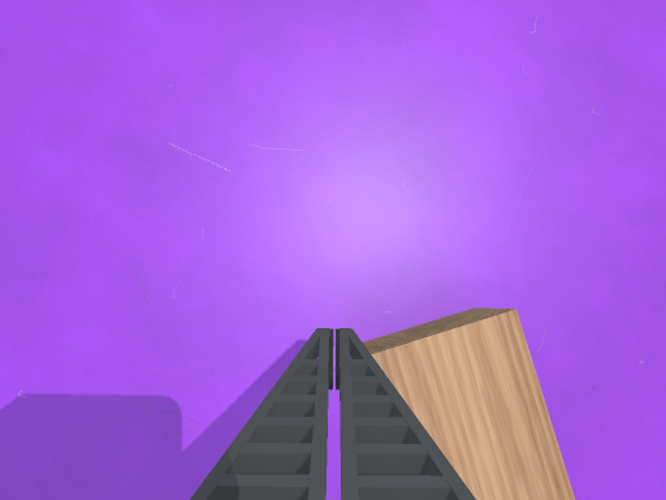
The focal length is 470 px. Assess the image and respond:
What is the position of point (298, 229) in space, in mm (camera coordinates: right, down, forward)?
(-14, -8, 188)

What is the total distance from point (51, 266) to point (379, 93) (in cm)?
14.5

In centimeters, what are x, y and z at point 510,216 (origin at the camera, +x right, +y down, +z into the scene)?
(7.5, -1.4, 20.1)

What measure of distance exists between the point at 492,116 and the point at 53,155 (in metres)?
0.178

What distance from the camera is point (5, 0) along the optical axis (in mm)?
183

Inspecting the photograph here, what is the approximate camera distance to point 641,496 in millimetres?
195

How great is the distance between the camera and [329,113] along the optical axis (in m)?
0.195

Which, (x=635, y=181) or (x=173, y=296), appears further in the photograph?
(x=635, y=181)

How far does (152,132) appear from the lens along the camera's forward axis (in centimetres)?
18.5

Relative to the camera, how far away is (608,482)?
19.4cm

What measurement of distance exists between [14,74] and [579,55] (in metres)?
0.236

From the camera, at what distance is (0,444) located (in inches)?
6.55

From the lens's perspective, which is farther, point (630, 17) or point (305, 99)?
point (630, 17)

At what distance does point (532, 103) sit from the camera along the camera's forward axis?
208 millimetres

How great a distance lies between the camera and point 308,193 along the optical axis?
19.0cm

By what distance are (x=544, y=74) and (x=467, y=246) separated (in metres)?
0.086

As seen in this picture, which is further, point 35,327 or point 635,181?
point 635,181
